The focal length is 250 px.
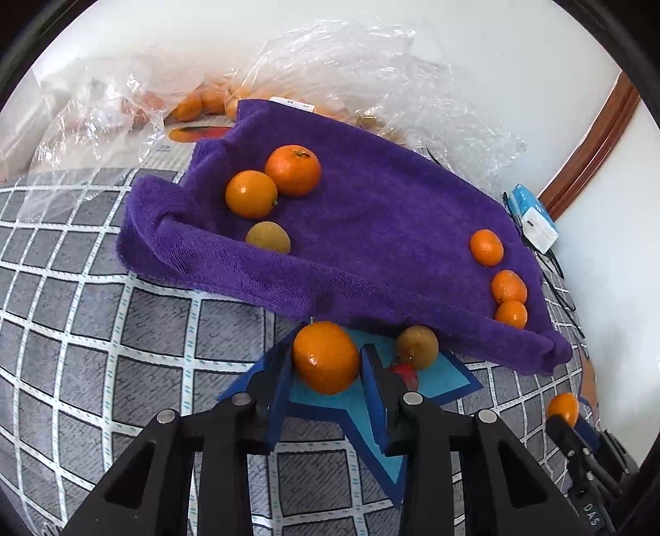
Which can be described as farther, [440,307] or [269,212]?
[269,212]

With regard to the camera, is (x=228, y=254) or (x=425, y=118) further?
(x=425, y=118)

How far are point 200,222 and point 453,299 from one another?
18.7cm

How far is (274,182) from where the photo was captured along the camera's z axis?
6.09 inches

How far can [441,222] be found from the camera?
0.798 ft

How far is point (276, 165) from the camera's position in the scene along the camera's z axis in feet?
0.530

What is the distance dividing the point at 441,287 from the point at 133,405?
22.0 cm

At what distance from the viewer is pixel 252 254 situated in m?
0.110

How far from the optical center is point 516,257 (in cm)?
23.7

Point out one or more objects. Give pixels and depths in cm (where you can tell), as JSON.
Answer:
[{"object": "purple towel", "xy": [371, 231], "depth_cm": 19.4}, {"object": "small red fruit", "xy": [406, 371]}, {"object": "orange", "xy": [326, 358], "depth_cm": 10.6}, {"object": "yellow-brown fruit", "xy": [417, 346], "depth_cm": 13.3}]

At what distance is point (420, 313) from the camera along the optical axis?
0.132 meters

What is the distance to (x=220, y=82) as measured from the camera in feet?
0.742

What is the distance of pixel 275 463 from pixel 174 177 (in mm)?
201

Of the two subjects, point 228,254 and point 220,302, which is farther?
point 220,302

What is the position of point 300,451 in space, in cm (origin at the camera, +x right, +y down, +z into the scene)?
(-1.2, 7.9, 10.3)

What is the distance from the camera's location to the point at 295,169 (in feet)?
0.533

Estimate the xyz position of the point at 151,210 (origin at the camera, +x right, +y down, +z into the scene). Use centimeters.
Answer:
(-8.6, -3.7, 10.0)
